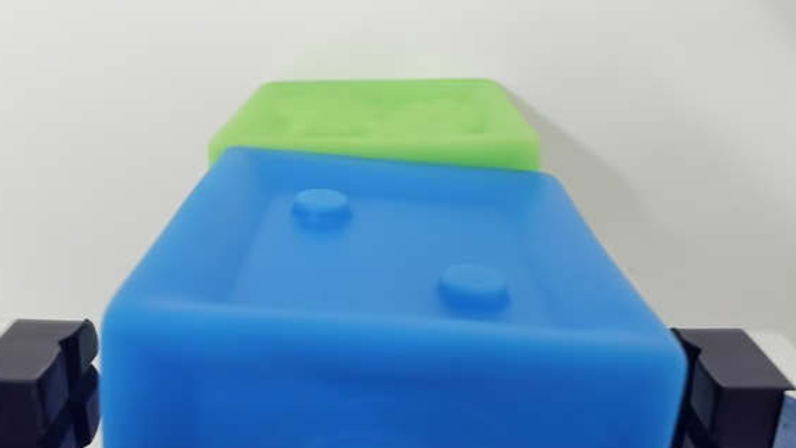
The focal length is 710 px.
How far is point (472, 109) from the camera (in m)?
0.134
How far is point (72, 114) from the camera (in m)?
0.157
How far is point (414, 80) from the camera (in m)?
0.156
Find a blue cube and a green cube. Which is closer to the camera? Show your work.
Blue cube: at (337, 324), depth ≈ 6.6 cm
Green cube: at (453, 121), depth ≈ 12.5 cm
Comparison: 6.6 < 12.5
Closer: blue cube
